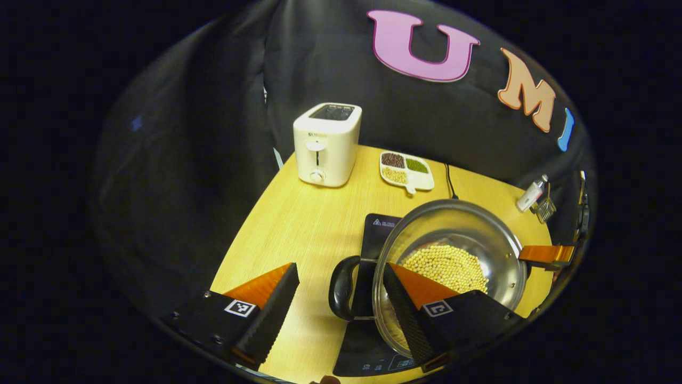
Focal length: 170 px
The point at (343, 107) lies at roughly 41.7 cm from the camera.
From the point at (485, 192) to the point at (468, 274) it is 42.8 cm.
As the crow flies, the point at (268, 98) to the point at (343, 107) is 30.4 cm.
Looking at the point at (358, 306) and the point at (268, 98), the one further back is the point at (268, 98).
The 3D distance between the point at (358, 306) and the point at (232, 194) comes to 56.2 cm.
